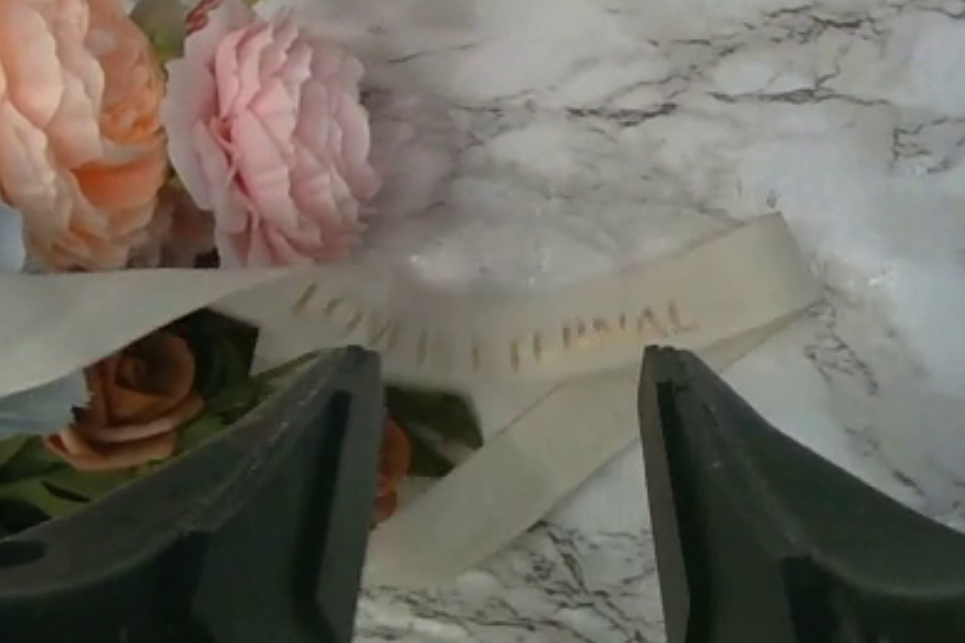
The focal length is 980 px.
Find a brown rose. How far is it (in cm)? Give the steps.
Pixel: (140, 388)
Endpoints: (92, 469), (177, 338)
Size in the image = √((177 - 92)² + (469 - 338)²) = 156 px
Physical size ≈ 4.0 cm
Distance from the camera = focal length · physical size / size in the image = 980 · 4.0 / 156 = 25.1 cm
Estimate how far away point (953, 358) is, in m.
0.26
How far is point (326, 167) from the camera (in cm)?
22.8
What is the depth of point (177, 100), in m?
0.22
